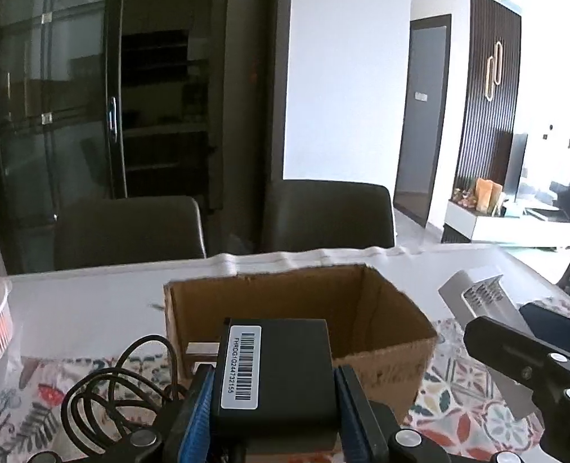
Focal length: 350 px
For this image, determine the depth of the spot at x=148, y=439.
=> 0.07 meters
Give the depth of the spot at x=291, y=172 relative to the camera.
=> 1.57 meters
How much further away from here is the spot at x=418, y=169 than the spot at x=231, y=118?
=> 1.95 meters
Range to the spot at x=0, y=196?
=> 1.30 meters
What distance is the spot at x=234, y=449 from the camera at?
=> 0.09 meters
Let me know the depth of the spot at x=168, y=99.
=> 1.58 meters
